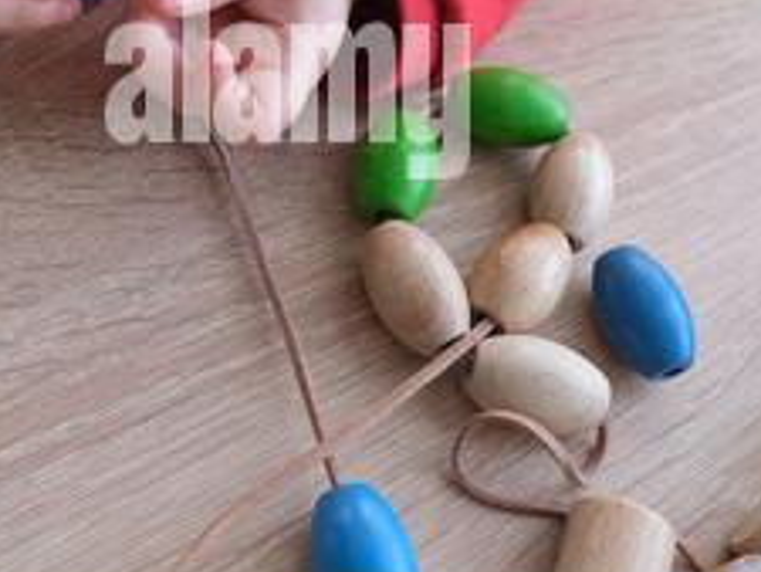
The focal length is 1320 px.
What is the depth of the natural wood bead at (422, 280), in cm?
39.1
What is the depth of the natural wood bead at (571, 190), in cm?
42.2
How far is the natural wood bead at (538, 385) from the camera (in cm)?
38.0
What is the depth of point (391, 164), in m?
0.42
